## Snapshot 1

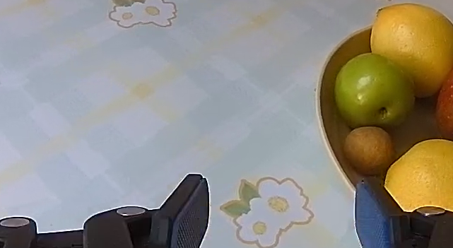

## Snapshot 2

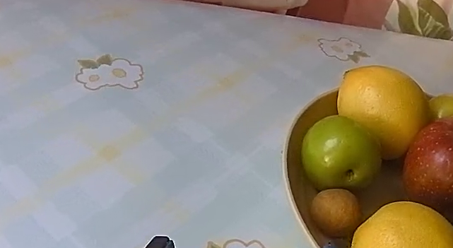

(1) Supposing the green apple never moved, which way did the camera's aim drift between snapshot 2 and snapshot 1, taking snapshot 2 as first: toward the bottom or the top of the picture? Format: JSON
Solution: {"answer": "the bottom"}
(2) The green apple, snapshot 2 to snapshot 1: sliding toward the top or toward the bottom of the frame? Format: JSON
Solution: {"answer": "toward the top"}
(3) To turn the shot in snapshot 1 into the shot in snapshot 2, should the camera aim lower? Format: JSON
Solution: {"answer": "no"}
